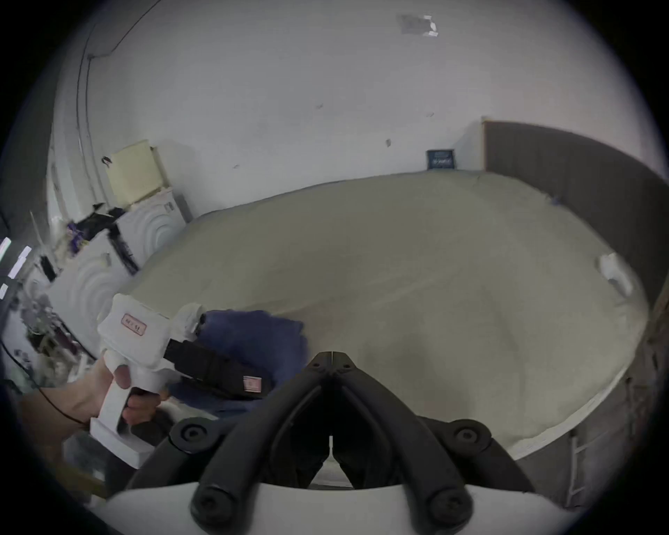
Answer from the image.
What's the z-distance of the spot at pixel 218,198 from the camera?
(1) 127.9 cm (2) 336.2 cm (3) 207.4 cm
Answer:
(1) 127.9 cm
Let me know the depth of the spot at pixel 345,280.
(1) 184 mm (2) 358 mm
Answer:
(2) 358 mm
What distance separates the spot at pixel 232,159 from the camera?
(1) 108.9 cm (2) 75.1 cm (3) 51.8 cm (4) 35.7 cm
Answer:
(1) 108.9 cm
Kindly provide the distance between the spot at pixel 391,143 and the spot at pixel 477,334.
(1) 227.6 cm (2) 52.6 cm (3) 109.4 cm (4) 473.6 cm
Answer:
(3) 109.4 cm
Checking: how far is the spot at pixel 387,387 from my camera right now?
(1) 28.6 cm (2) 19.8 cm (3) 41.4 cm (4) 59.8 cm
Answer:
(2) 19.8 cm
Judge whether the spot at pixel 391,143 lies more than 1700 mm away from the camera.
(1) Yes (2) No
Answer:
(2) No
